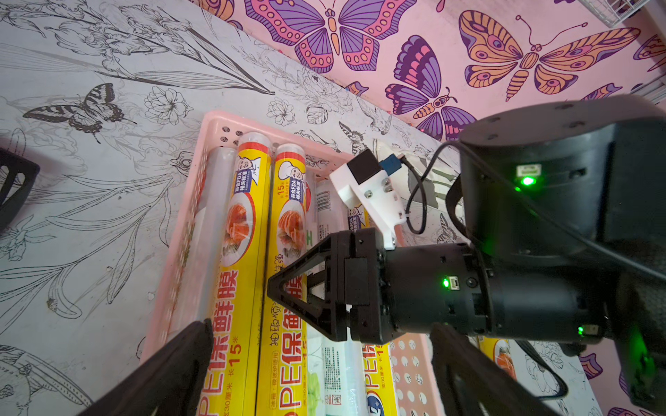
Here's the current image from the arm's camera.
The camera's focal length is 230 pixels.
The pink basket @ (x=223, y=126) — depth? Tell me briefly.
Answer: Depth: 10.3 in.
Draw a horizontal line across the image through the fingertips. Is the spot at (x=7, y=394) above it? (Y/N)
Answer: N.
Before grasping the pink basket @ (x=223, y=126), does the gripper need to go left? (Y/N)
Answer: Y
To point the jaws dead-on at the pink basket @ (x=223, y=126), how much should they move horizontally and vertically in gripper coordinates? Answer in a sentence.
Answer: Move 4.3 in left and 1.7 in up.
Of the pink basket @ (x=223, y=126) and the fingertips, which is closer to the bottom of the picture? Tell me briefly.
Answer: The fingertips are closer to the bottom edge than the pink basket @ (x=223, y=126).
